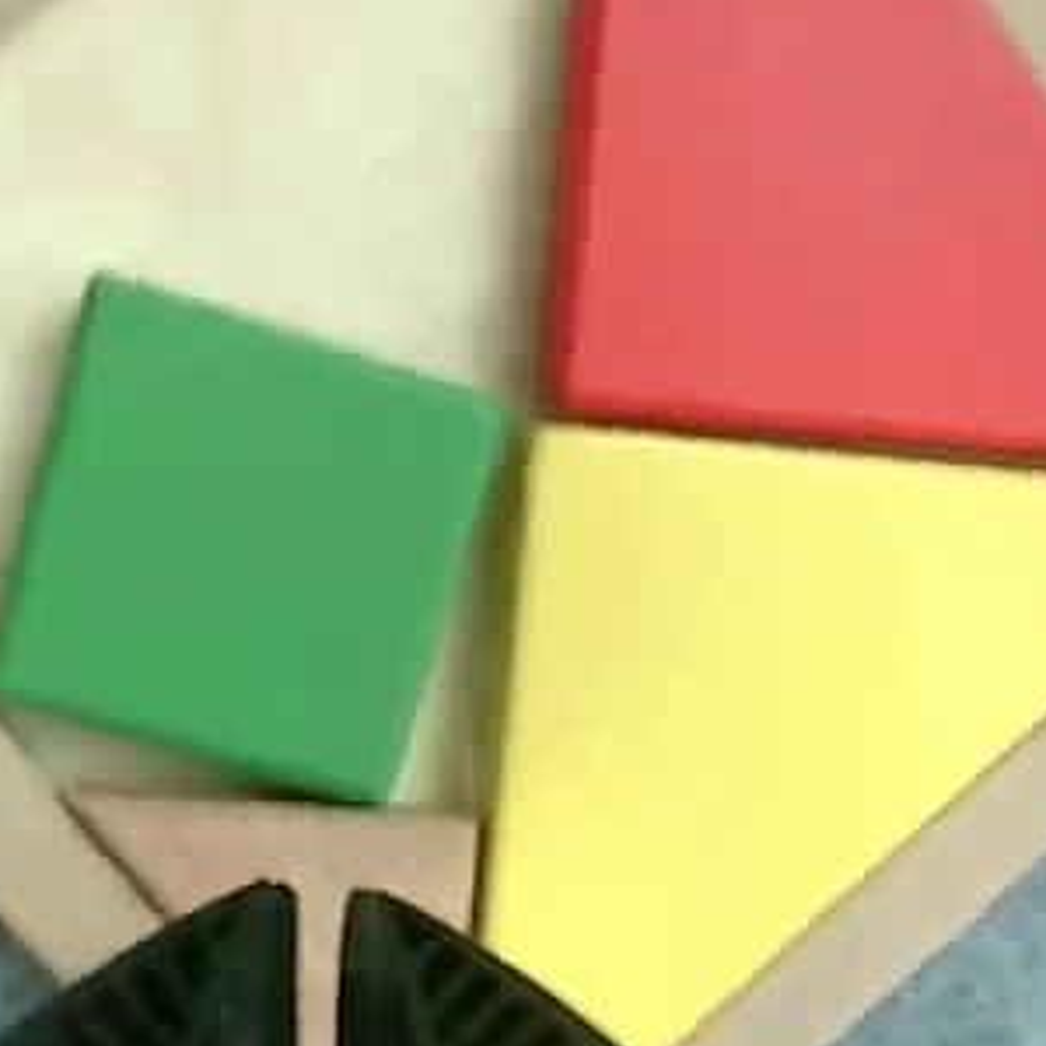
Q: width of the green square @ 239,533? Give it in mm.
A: 36 mm
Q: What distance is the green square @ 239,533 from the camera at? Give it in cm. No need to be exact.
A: 13 cm
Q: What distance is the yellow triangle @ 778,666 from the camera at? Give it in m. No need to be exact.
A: 0.14 m
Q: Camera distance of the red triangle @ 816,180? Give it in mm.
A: 135 mm
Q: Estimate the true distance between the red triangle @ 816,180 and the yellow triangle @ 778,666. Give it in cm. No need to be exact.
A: 4 cm
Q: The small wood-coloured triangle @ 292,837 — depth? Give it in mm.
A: 138 mm
